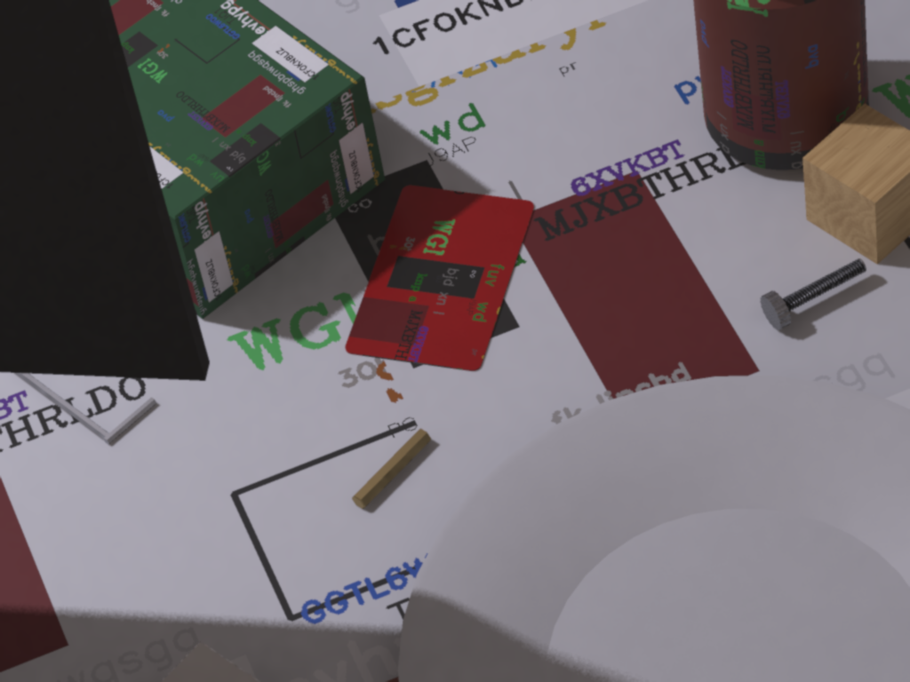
Compute the depth of the card at (440, 278) in camera coordinates. [meters] Return JSON. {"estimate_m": 1.33}
Checking: how far is pixel (440, 582) from my camera right now, in meters? Return JSON. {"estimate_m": 1.22}
Distance of the block at (861, 184) from the lens, in meters? Return JSON. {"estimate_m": 1.29}
I want to know how far the bolt at (784, 305) is from the camera. [meters] Return JSON. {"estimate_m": 1.28}
What's the distance to pixel (289, 48) from the camera position, in meters? Return JSON. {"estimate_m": 1.33}
Distance of pixel (220, 207) from camera < 0.8 meters? Return JSON. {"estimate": false}
